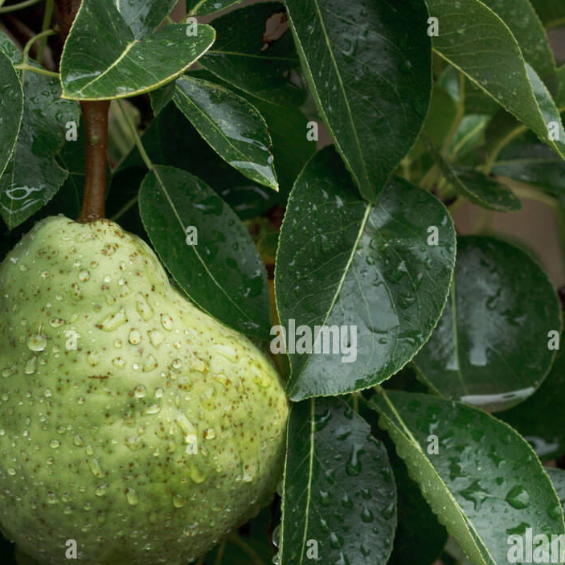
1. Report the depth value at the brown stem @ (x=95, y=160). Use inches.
12.7 in.
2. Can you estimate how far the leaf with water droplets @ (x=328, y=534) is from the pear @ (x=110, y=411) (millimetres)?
61 mm.
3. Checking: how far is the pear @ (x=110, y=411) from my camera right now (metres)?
0.301 m.
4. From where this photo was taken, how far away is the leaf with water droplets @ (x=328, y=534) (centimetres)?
32.6 cm.
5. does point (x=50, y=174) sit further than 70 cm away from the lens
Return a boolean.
False
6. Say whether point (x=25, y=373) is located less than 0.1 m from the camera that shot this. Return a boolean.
False
